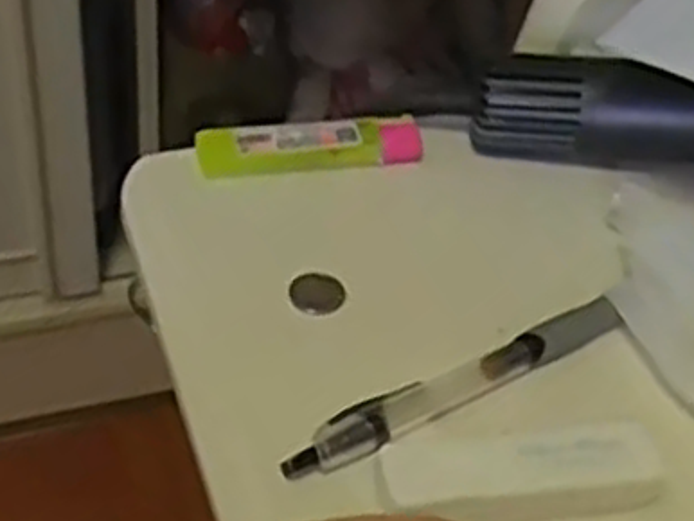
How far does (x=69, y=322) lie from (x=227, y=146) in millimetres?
823

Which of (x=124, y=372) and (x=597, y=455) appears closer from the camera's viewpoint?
(x=597, y=455)

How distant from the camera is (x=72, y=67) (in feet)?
3.36

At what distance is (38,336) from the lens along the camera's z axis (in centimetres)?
121.1

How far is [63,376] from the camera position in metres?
1.24

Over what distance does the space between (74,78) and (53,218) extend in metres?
0.15

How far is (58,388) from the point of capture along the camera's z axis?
124.9cm

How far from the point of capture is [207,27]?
4.034 feet

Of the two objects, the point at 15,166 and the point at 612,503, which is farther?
the point at 15,166

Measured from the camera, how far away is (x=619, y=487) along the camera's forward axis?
13.00 inches

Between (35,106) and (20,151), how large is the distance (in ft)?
0.17

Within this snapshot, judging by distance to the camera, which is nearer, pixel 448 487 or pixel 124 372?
pixel 448 487

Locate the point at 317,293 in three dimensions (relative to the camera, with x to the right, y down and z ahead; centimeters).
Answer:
(-1.0, 1.1, 39.2)

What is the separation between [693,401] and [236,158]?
6.84 inches

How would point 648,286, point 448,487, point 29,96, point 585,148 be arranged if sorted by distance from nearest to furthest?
point 448,487
point 648,286
point 585,148
point 29,96

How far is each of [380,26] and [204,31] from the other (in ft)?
0.68

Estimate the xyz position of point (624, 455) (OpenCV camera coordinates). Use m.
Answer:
(0.076, 0.054, 0.332)

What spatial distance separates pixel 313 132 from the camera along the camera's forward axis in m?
0.43

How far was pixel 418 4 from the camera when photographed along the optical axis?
131.4 cm

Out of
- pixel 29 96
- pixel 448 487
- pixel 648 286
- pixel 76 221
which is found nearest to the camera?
pixel 448 487

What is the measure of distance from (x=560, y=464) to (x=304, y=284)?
10.7 cm

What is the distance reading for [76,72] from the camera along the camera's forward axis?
1.03 m

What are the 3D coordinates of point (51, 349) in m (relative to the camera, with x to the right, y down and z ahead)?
(-0.299, 0.090, 1.223)
